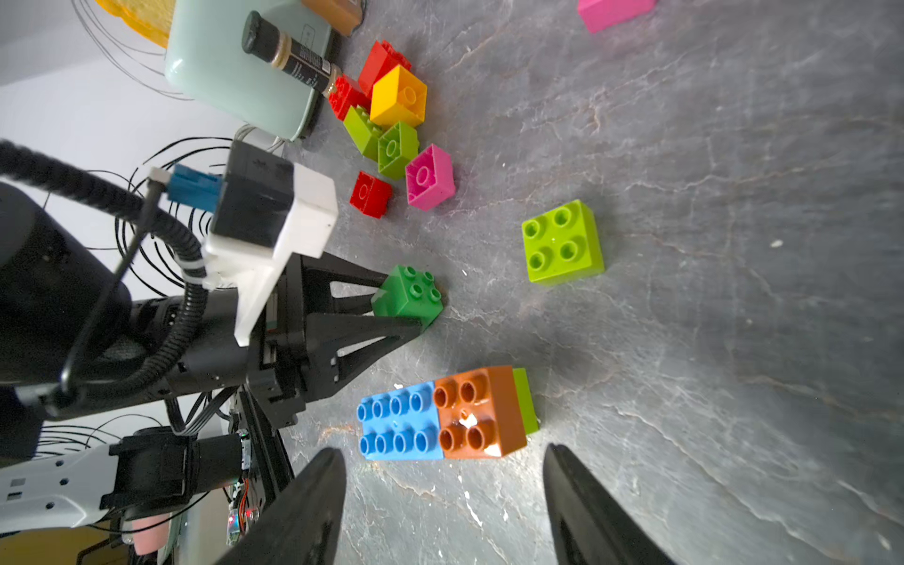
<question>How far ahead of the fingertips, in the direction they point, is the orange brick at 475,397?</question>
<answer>Roughly 33 millimeters.</answer>
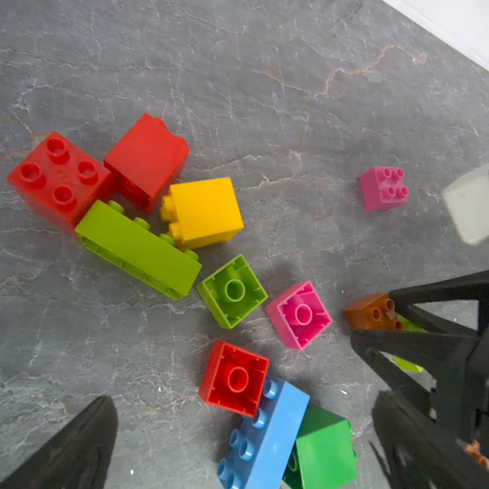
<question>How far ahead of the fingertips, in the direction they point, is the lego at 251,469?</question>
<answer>Roughly 23 millimeters.</answer>
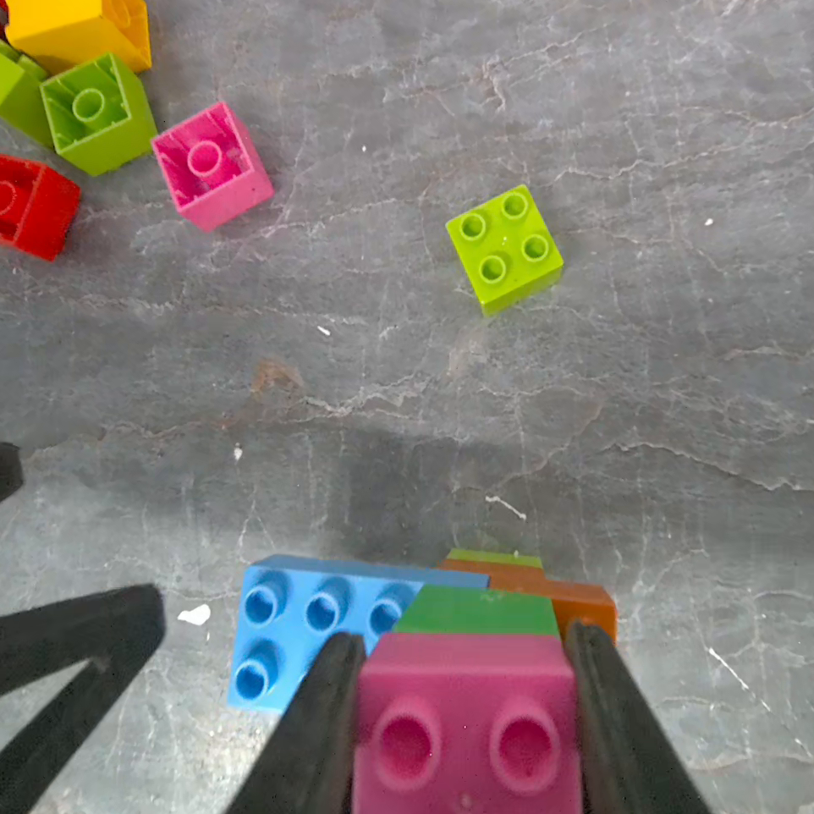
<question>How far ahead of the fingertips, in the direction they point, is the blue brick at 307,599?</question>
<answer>Roughly 37 millimeters.</answer>
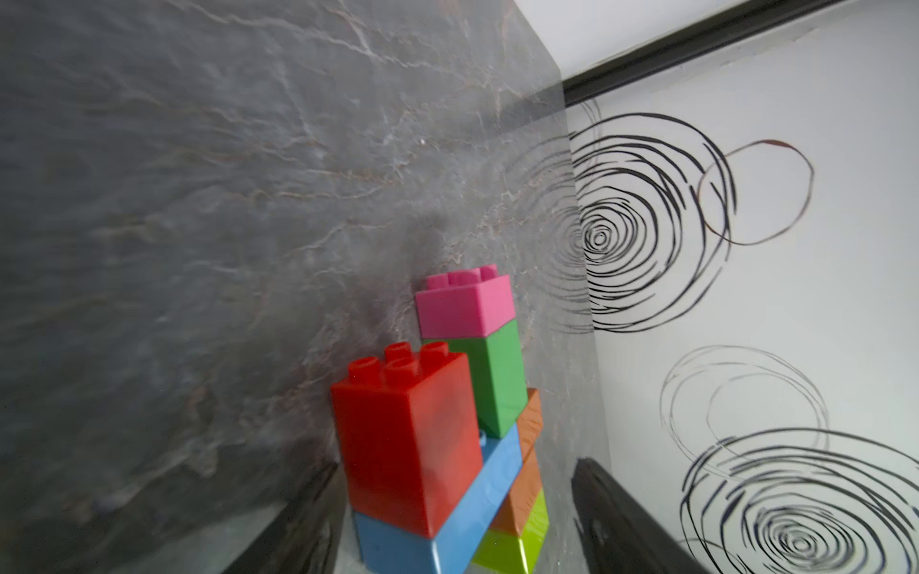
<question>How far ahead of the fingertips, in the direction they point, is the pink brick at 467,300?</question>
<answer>Roughly 42 millimeters.</answer>
